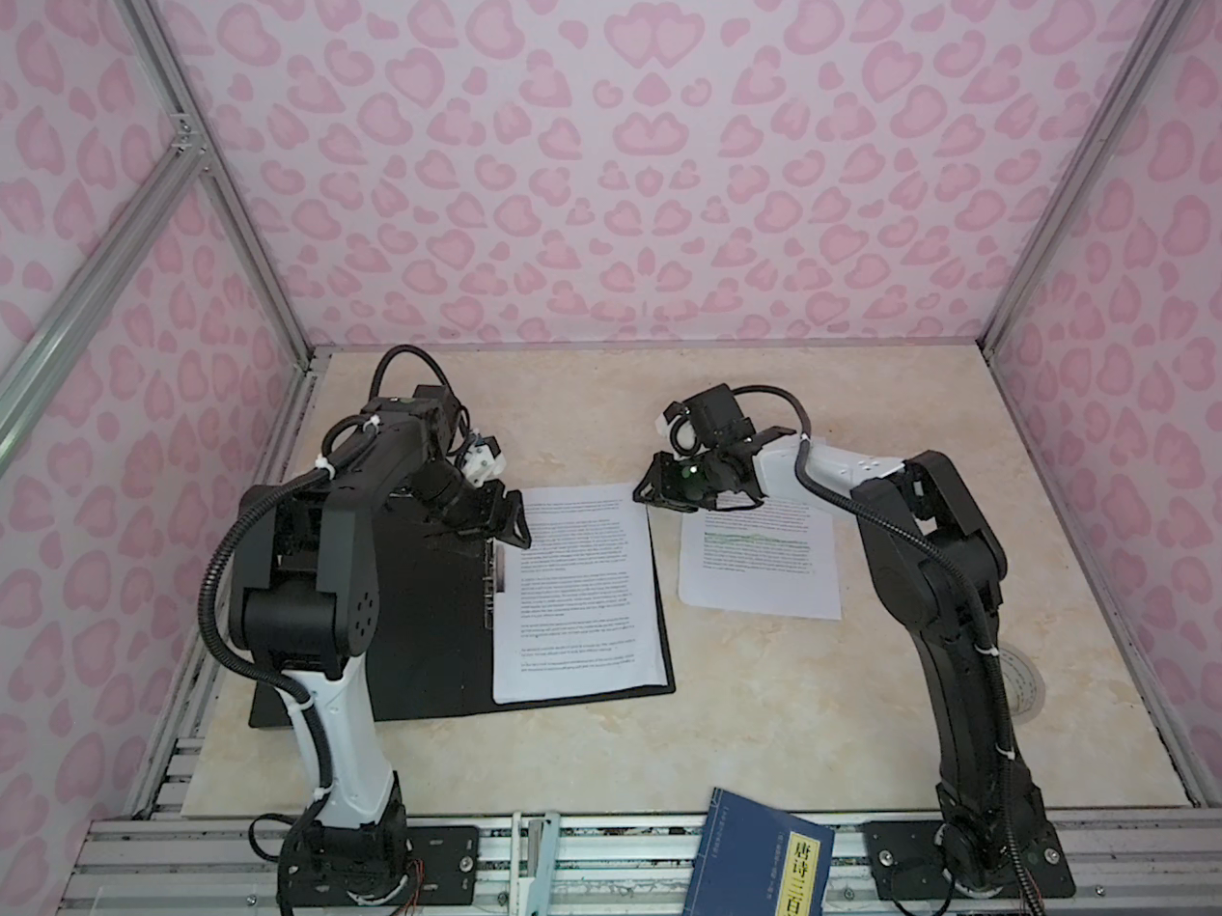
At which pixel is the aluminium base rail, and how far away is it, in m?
(1176, 879), 0.743 m
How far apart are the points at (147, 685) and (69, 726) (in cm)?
11.8
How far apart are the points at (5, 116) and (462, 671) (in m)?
0.734
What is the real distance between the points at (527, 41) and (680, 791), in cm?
89.6
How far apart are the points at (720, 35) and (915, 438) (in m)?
0.646
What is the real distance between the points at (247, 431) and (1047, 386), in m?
1.249
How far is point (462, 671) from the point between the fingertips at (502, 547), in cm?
15.5
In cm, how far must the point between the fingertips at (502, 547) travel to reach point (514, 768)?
25.8
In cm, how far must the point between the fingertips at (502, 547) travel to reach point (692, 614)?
26.1
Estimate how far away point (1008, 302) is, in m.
1.191
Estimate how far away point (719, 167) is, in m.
1.018
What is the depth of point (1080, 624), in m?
0.937
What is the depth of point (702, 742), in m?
0.832
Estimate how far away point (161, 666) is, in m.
0.899
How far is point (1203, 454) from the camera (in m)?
0.856
